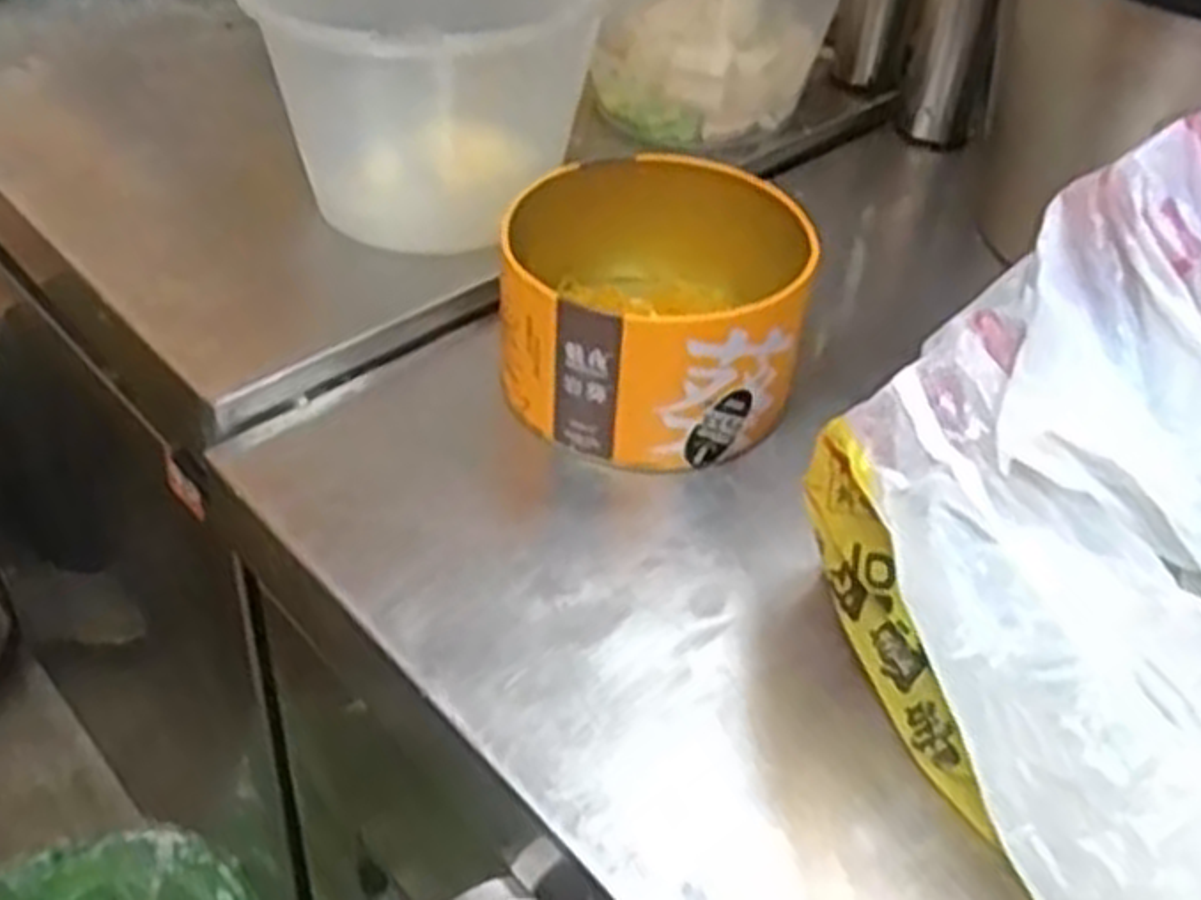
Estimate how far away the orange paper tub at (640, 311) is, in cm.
49.3
